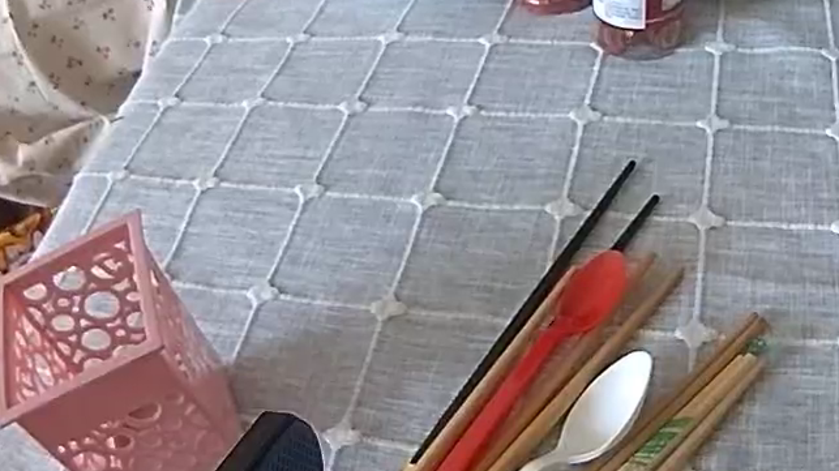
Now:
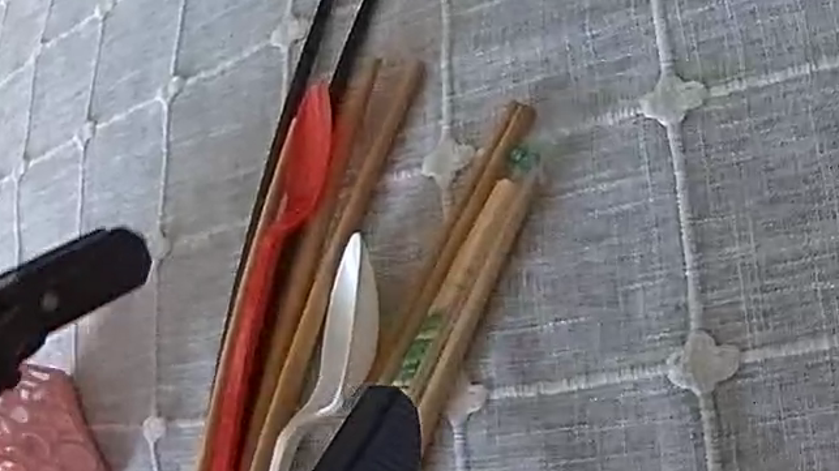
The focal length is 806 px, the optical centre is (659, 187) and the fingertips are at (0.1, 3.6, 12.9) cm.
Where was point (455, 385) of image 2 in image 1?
[682, 469]
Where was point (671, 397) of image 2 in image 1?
out of view
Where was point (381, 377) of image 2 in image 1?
[625, 450]
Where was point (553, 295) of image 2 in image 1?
[764, 429]
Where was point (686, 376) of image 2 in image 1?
out of view
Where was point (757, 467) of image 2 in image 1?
out of view
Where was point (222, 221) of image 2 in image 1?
[470, 311]
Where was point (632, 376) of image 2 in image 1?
out of view
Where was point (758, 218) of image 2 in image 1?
out of view
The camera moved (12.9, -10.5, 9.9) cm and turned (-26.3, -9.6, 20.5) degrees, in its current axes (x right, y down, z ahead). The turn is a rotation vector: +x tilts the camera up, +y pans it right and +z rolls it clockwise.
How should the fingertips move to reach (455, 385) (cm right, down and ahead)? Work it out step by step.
In image 1: (682, 469)
Lens distortion: small
With the camera's turn undone = (682, 469) rotated by (26.3, 9.6, -20.5) degrees = (845, 47)
Parallax in x = 845 - 455 = 390 px
Pixels from centre = 845 - 659 = 186 px
Depth = (focal length * move right - pixels from centre * move ahead) / parallax = (806 * 12.9 - 186 * 9.9) / 390 = (10397.4 - 1841.4) / 390 = 8556 / 390 = 21.9 cm
Right of the camera ≈ -5.8 cm
Down from the camera ≈ 5.6 cm
From the fingertips = (right, down, depth) - fingertips = (-5.8, 5.6, 21.9) - (0.1, 3.6, 12.9) = (-5.9, 2.0, 9.0) cm
Between the fingers? no
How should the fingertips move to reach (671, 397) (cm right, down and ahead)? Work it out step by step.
In image 1: out of view, so can't triangulate
Depth by eye ≈ 19.1 cm
Right of the camera = (x - centre x) * depth / focal length = (671 - 659) * 19.1 / 806 = 0.3 cm
Down from the camera = (y - centre y) * depth / focal length = (397 - 187) * 19.1 / 806 = 5.0 cm
From the fingertips = (right, down, depth) - fingertips = (0.3, 5.0, 19.1) - (0.1, 3.6, 12.9) = (0.2, 1.4, 6.2) cm
Between the fingers? no
